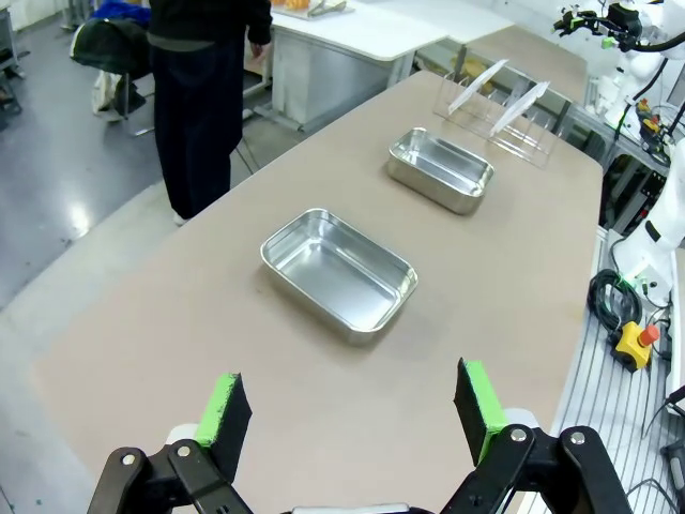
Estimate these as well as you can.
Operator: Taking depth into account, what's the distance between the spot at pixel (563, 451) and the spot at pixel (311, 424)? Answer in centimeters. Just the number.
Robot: 35.9
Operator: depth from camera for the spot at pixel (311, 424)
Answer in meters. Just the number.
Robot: 0.410
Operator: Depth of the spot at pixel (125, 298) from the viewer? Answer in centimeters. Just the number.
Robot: 47.2
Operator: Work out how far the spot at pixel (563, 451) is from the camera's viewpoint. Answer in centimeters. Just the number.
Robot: 8.8
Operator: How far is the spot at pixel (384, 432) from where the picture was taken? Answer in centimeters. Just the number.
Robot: 41.5
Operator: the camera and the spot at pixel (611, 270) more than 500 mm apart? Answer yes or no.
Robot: Yes
